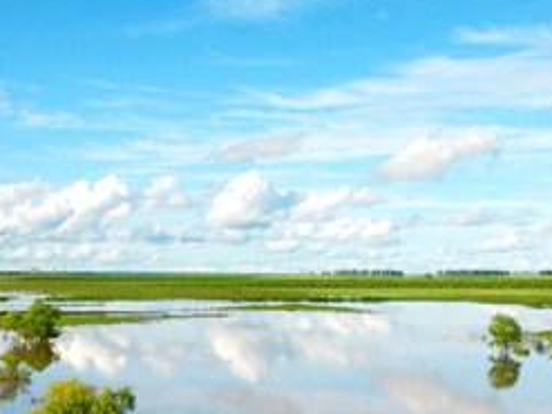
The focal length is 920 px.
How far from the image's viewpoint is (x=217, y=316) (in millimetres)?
71030

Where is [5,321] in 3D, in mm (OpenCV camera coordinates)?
(-13892, 5869, 45632)

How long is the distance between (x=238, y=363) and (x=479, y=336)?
2197 cm

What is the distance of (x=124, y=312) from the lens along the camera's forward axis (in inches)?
2858

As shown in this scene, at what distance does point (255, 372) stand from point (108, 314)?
1277 inches

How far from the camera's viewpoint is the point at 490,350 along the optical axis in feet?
162

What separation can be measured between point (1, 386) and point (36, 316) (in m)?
11.7

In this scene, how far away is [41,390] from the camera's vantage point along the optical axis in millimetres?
30425

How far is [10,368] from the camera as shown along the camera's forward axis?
32570 millimetres

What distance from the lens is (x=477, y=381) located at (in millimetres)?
37574

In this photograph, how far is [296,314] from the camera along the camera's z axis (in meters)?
77.2

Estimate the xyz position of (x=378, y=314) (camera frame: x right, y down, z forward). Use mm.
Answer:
(8526, 9160, 79697)

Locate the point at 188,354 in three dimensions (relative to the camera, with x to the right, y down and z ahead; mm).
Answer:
(-4124, 7000, 43092)

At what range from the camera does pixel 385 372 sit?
39.4m

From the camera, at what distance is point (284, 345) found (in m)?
49.3
